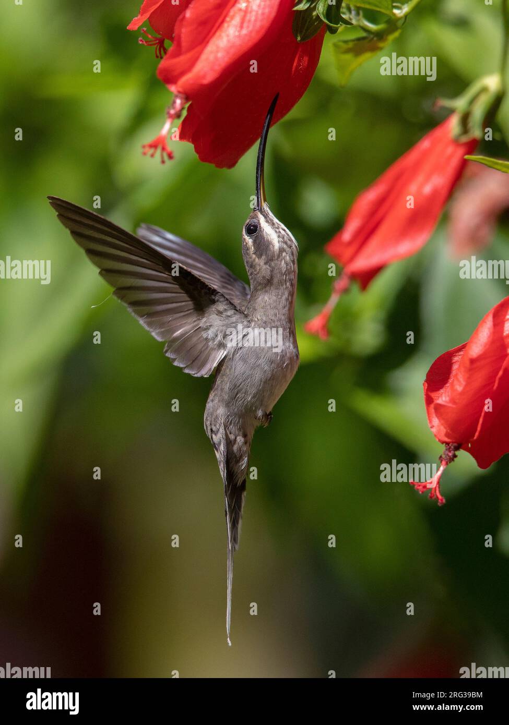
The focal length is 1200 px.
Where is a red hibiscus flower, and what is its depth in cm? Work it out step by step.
Position in the image: (397, 212)
Endpoints: (305, 327), (455, 116)
Size in pixels = √((455 − 305)² + (327 − 116)²) = 259 px
True size ≈ 7.4 cm
Depth = focal length × true size ÷ size in pixels = 1200 × 7.4 ÷ 259 = 34.3 cm
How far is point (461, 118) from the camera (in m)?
0.340
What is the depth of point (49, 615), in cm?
46.2
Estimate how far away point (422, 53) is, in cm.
38.0
